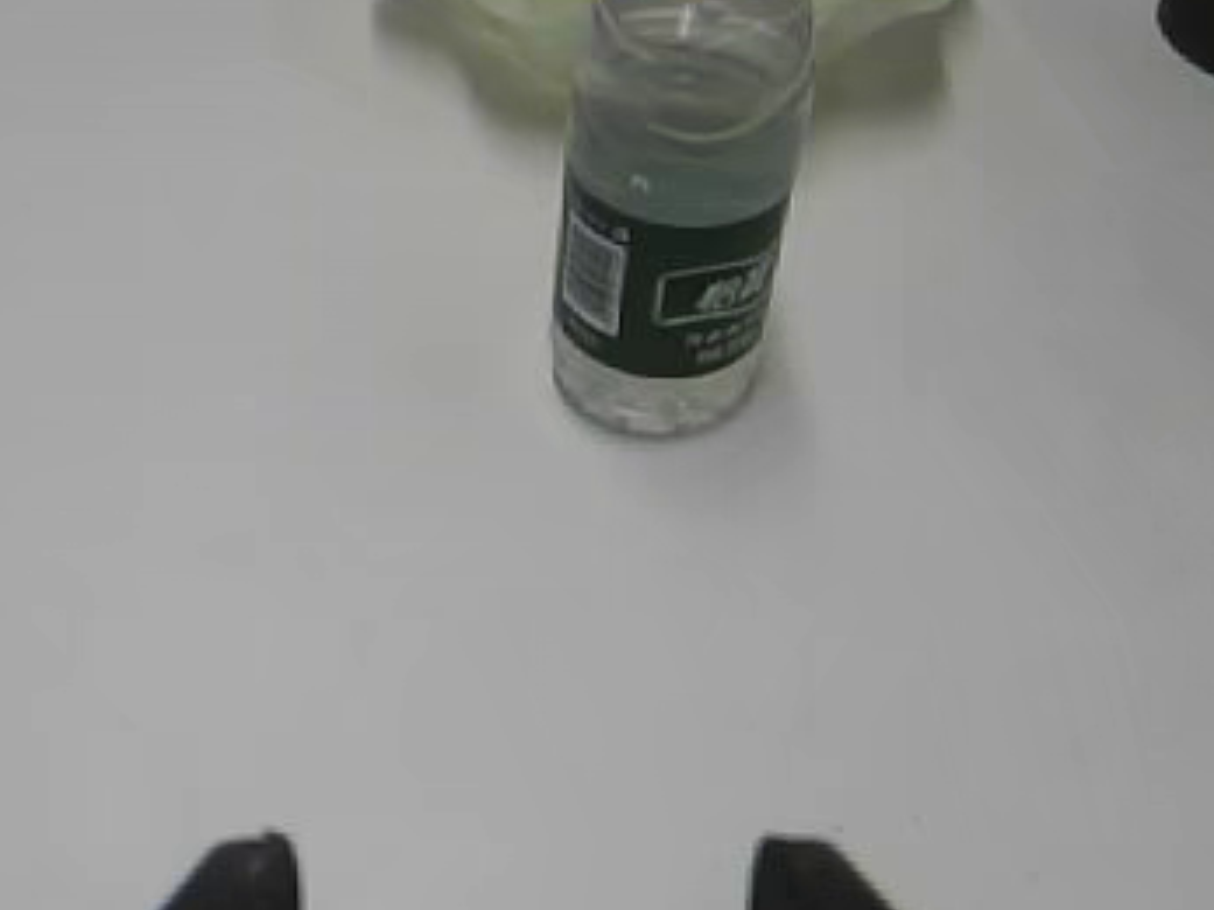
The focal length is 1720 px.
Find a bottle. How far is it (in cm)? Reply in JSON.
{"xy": [694, 89], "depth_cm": 39.3}
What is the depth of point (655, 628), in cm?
43.1
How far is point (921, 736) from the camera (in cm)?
41.1
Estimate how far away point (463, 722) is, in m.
0.410
